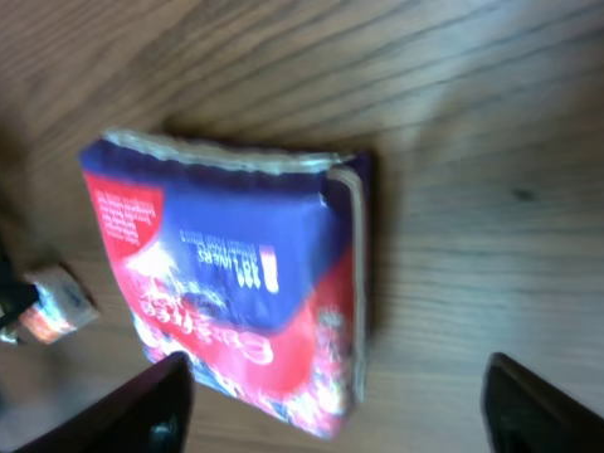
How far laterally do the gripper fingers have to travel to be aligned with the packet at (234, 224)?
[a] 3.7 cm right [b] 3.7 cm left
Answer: [b]
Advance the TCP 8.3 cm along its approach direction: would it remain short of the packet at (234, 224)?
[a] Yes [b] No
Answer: [b]
